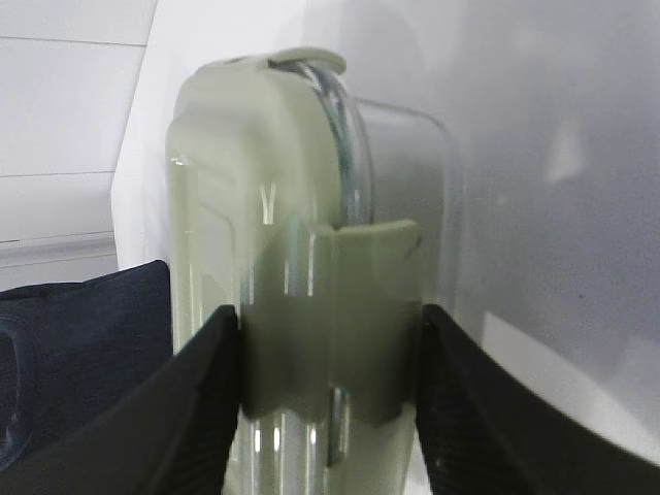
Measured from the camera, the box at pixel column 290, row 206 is 95 millimetres away.
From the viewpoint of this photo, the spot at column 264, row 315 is 102 millimetres away.
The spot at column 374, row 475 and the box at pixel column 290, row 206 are 60 millimetres apart.
